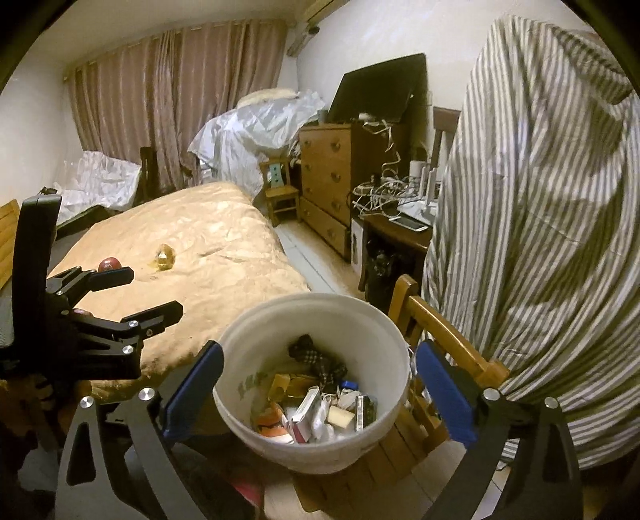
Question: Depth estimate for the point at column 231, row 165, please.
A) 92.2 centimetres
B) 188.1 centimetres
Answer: B

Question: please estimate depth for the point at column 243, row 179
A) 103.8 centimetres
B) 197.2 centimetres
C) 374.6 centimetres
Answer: B

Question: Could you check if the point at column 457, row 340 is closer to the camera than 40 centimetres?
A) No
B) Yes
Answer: B

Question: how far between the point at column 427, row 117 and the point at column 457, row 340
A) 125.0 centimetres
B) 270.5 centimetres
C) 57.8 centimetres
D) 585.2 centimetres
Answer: A

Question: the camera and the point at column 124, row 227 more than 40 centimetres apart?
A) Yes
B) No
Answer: A

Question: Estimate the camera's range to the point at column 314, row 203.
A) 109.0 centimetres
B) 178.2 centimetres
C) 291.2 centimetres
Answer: B

